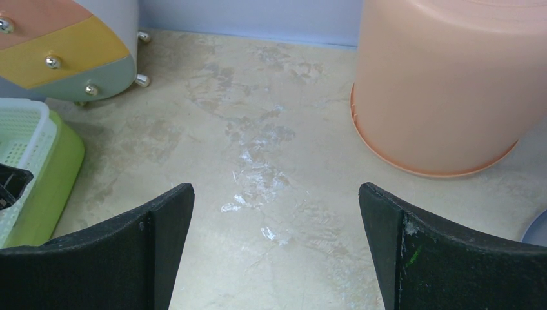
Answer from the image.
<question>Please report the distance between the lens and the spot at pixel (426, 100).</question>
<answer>255 millimeters</answer>
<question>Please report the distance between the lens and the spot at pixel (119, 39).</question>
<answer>457 millimeters</answer>
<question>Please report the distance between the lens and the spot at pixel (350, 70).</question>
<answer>482 millimeters</answer>
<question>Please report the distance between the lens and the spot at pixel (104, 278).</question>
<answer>73 millimeters</answer>
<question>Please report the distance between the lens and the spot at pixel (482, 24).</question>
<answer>186 millimeters</answer>
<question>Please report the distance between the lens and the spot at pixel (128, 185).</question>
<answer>500 millimeters</answer>
